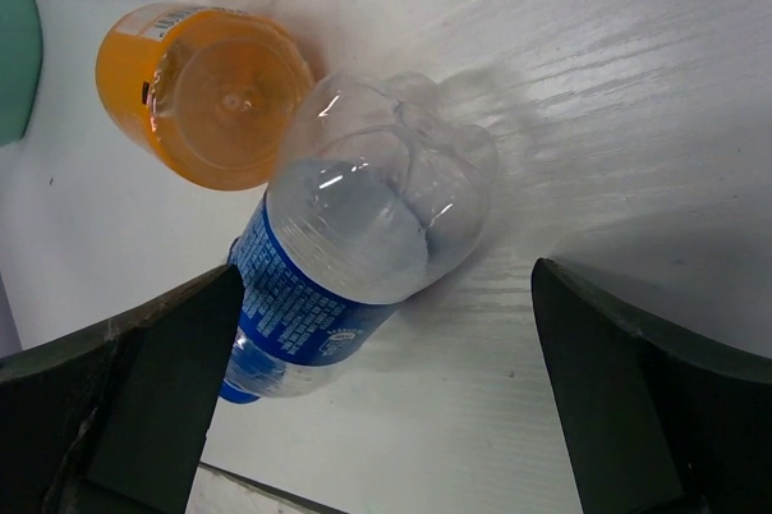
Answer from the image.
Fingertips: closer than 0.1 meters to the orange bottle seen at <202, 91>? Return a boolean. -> true
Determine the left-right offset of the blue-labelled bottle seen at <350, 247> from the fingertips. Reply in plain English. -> Approximately 0.009 meters to the left.
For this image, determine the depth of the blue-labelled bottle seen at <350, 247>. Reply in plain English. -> I'd say 0.136 meters.
